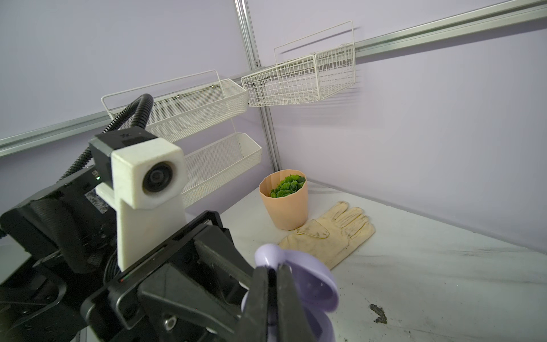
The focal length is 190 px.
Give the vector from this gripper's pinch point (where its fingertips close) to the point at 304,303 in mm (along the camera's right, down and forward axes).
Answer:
(19, 19, 8)

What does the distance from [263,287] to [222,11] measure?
2.551 feet

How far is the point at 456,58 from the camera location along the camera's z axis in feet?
1.148

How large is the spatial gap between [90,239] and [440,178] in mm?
617

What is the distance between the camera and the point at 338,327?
332mm

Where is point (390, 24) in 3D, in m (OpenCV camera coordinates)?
(0.247, -0.269, 0.392)

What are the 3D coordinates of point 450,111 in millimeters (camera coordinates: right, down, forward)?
(365, -102, 386)

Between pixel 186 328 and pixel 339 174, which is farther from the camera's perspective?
pixel 339 174

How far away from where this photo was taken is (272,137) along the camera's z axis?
84.2cm

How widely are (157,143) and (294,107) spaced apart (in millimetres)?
623

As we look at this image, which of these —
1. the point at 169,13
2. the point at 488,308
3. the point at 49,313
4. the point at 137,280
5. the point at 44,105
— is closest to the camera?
the point at 137,280

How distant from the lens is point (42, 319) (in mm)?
156

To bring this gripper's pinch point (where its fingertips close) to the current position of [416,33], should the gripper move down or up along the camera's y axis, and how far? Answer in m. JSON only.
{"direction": "up", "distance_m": 0.282}

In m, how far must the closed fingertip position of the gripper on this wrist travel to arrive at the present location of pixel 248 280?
0.035

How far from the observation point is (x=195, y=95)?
0.596 metres

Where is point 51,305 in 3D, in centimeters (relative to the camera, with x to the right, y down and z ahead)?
(-18.0, 10.8, 15.7)

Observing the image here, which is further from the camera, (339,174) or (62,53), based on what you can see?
(339,174)

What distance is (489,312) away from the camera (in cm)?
30.1

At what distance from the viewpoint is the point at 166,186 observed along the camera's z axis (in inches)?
4.61

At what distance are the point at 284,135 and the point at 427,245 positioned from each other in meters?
0.549

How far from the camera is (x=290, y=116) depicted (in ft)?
2.386

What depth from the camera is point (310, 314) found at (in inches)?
3.81

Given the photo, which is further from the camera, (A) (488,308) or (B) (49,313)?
(A) (488,308)

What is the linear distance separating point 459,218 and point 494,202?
7.4 cm

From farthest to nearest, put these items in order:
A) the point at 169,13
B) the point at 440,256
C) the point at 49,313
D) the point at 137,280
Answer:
the point at 169,13, the point at 440,256, the point at 49,313, the point at 137,280

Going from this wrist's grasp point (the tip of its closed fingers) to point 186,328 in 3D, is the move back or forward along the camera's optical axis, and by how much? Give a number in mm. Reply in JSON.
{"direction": "forward", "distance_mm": 29}

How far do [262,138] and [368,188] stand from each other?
0.451 metres
